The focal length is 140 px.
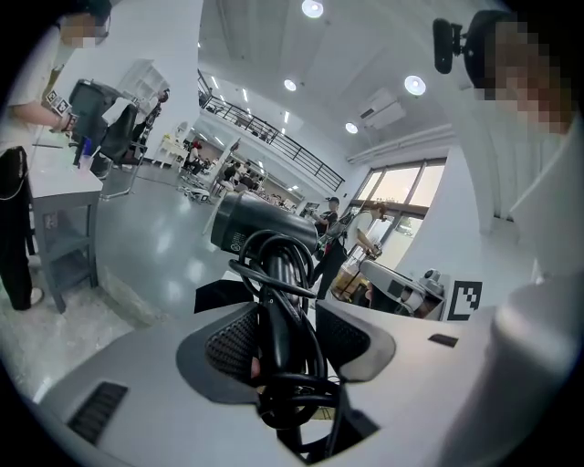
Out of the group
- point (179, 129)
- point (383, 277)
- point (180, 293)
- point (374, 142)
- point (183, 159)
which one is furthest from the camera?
point (374, 142)

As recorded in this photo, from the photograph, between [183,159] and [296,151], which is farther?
[296,151]

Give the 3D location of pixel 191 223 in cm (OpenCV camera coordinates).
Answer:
(-140.3, -15.0, 171.2)

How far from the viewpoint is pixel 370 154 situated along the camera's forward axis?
460.9 centimetres

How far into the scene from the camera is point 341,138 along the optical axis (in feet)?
17.068

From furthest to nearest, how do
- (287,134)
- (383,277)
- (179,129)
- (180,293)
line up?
(287,134) → (179,129) → (180,293) → (383,277)

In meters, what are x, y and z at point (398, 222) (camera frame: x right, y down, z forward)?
(2.814, -0.298, 3.029)

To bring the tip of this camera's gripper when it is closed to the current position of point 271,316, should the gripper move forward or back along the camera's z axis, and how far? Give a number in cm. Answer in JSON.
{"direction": "back", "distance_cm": 2.3}

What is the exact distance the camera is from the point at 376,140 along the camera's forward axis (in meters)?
4.282

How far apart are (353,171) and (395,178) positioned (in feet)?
7.933

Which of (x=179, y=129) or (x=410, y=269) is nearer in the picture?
(x=410, y=269)

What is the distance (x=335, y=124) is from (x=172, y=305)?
7007mm

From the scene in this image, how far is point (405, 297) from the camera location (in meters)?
0.148

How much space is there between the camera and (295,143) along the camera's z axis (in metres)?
5.606

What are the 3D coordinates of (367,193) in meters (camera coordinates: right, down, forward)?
(2.988, -1.540, 4.801)

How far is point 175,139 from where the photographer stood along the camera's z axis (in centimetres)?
291.0

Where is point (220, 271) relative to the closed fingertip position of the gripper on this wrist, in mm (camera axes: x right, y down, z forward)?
(-717, 333, 1182)

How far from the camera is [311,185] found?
5981 millimetres

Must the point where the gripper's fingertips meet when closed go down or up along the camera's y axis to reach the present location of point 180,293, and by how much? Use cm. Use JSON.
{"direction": "down", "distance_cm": 37.9}

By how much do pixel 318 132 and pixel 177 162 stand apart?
237.43 inches

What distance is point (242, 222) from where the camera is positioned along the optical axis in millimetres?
125

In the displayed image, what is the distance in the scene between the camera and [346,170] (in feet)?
20.021

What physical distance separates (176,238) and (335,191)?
6315 mm

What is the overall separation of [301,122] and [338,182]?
3.362 metres

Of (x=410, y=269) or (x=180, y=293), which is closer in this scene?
(x=180, y=293)

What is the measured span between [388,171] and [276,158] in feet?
14.797

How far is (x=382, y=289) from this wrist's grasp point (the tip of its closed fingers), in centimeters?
14.3
